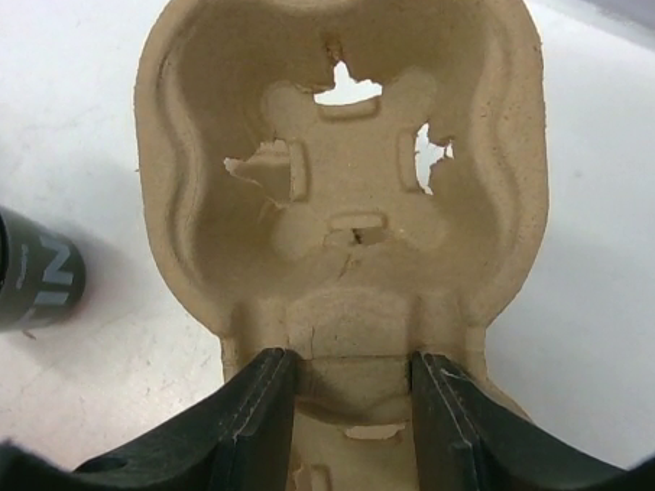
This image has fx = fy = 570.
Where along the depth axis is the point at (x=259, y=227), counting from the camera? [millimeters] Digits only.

188

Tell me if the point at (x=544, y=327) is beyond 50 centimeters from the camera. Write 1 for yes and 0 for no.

0

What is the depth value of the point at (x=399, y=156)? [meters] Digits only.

0.193

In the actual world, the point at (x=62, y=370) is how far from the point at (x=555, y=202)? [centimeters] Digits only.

33.6

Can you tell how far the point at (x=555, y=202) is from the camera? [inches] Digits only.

13.4

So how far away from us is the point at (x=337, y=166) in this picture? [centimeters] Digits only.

19.6

